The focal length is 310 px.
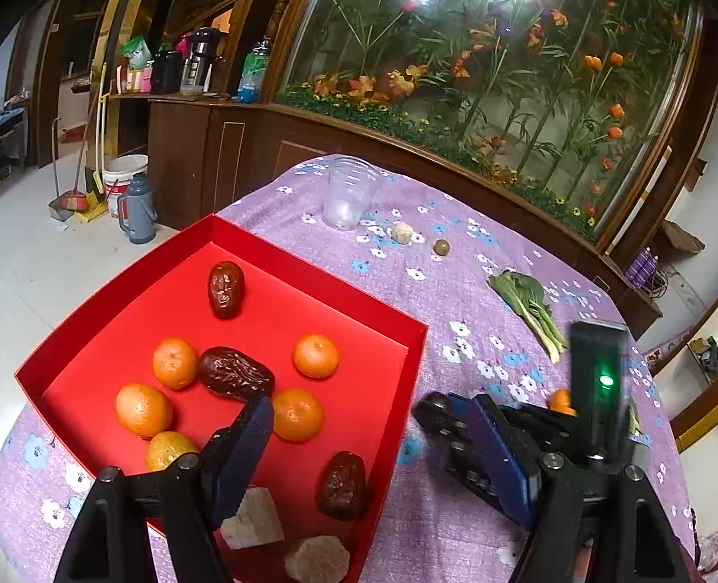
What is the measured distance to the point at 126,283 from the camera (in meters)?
0.191

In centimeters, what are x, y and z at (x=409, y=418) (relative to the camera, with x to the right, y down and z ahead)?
(3.9, 9.8, 22.0)

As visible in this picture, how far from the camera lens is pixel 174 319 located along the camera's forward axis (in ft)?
0.695

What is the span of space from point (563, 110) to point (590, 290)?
0.990 meters

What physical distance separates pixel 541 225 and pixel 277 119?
1327 mm

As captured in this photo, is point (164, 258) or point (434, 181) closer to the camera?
point (164, 258)

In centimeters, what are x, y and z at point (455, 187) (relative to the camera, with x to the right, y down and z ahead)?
(42.0, -46.8, 126.0)

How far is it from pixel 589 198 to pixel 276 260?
1611 mm

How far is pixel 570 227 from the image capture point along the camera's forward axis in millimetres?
1256

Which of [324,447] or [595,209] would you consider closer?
[324,447]

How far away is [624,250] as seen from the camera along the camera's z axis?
4.089 feet

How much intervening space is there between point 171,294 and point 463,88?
1362 millimetres

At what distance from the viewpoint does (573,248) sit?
1.267m

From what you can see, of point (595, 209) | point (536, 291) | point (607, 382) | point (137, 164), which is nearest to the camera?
point (607, 382)

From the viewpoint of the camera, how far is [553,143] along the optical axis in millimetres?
1115

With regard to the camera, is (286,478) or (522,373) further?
(522,373)

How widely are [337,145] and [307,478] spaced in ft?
4.388

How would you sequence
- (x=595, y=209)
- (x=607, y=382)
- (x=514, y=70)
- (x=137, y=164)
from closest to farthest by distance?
(x=607, y=382), (x=514, y=70), (x=595, y=209), (x=137, y=164)

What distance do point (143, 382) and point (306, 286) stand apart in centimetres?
16.6

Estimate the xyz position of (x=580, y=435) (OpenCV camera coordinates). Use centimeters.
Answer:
(10.3, 6.5, 10.3)

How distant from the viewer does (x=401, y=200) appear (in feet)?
1.880

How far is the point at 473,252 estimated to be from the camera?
0.510m

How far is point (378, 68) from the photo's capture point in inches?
42.41
